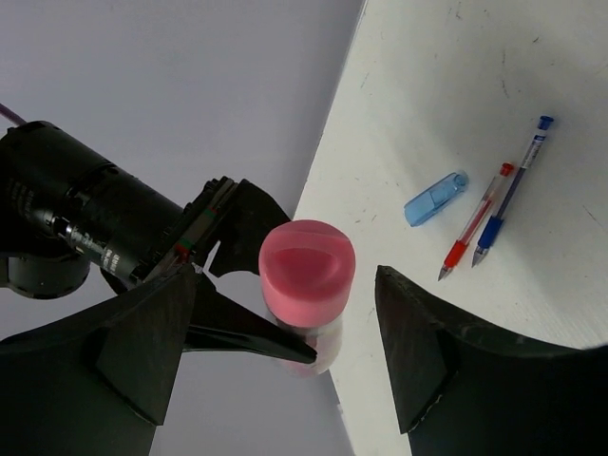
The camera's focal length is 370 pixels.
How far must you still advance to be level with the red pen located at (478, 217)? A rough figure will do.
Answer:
13 cm.
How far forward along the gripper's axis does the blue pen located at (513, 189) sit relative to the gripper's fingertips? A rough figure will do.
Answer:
13 cm.
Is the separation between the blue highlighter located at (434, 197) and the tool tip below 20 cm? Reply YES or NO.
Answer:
NO.
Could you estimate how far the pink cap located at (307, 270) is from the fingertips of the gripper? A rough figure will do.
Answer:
1 cm.
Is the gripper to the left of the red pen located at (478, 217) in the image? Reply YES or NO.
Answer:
YES.
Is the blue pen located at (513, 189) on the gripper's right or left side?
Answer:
Right.
